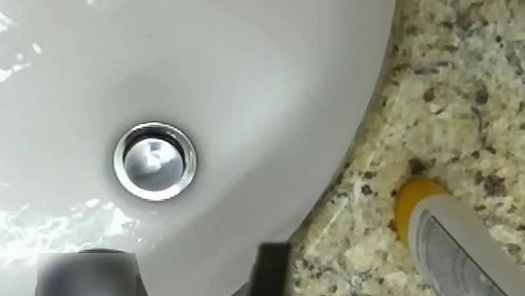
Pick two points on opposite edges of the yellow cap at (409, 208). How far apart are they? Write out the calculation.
Physical span ~ 2.5 cm
Opposite edges: (396, 226), (430, 181)
Apparent span = sqrt((430 - 396)**2 + (226 - 181)**2) = 56 px
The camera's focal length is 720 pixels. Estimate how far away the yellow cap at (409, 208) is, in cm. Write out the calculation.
Distance = focal length * physical span / apparent span = 720 * 2.5 / 56 = 32.1 cm
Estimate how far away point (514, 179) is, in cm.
33.5
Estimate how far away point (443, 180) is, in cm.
33.0
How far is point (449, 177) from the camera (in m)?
0.330
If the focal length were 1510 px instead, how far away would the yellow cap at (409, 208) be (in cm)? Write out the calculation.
Distance = focal length * physical span / apparent span = 1510 * 2.5 / 56 = 67.4 cm
